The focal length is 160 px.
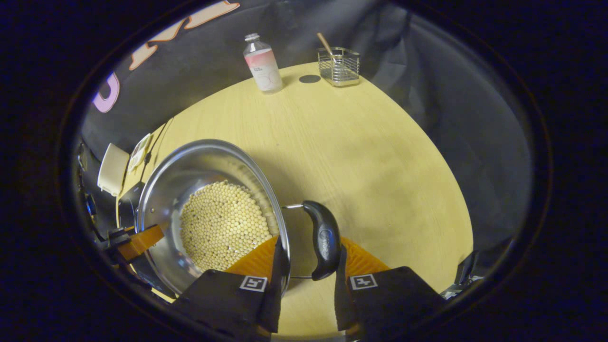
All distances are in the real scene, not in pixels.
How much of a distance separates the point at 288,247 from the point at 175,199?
0.22 meters

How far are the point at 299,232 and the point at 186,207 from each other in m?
0.19

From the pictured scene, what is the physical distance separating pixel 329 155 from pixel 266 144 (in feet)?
0.33

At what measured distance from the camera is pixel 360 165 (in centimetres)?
20.0

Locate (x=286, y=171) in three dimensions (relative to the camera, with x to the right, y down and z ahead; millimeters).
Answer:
(-24, -6, 207)

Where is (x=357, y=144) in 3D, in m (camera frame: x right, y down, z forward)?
(0.080, -0.051, 0.215)

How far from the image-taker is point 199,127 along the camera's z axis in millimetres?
283

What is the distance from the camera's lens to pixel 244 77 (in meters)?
0.35

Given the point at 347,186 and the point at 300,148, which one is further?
the point at 300,148

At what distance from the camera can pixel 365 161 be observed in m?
0.20

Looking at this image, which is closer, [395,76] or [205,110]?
[205,110]

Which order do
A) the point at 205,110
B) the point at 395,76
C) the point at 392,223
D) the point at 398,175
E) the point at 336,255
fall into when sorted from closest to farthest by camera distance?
1. the point at 336,255
2. the point at 392,223
3. the point at 398,175
4. the point at 205,110
5. the point at 395,76

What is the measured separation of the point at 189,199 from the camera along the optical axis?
198 mm

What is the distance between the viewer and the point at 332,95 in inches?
10.81

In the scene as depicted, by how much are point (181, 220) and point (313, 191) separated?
0.752ft

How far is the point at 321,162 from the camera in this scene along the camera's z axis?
0.682 ft

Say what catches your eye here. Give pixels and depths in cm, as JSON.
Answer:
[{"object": "dark cap", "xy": [310, 80], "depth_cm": 31.4}, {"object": "pot", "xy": [199, 166], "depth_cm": 18.1}]

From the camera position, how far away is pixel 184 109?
0.35 metres
